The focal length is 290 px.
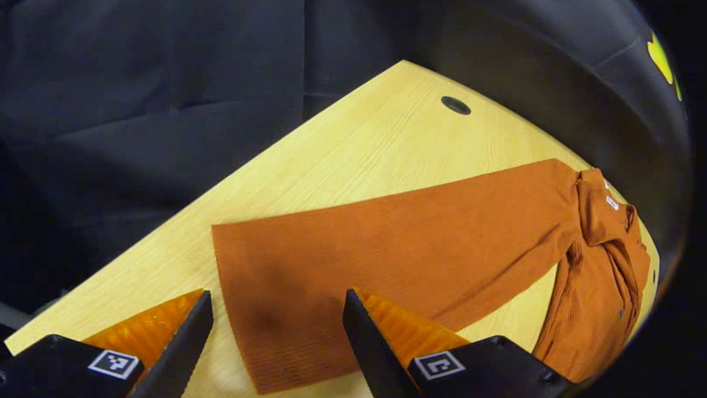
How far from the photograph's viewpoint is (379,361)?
0.094 meters

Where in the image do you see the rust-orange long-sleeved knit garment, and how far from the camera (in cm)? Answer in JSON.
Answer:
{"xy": [427, 249], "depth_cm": 20.7}

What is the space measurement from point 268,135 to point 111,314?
1.753ft

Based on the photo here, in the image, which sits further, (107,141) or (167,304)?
(107,141)

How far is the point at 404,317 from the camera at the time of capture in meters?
0.122

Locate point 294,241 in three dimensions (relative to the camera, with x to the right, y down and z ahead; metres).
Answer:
(-0.039, 0.033, 0.186)

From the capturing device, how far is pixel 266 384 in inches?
4.61

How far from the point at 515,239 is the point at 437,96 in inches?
11.53

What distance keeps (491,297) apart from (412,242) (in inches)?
3.30

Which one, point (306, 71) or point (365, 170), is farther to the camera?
point (306, 71)

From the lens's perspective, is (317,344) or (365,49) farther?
(365,49)

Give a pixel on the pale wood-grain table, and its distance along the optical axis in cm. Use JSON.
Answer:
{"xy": [357, 142], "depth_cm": 27.5}

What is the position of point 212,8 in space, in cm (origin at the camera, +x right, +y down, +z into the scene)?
(-21.4, -37.3, 32.8)

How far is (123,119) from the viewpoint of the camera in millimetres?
378

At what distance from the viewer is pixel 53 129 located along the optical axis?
0.288 metres

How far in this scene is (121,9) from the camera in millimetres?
231

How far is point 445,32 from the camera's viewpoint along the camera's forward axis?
41.4 cm

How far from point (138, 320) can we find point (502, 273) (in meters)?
0.250

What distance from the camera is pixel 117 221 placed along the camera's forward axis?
0.537 meters
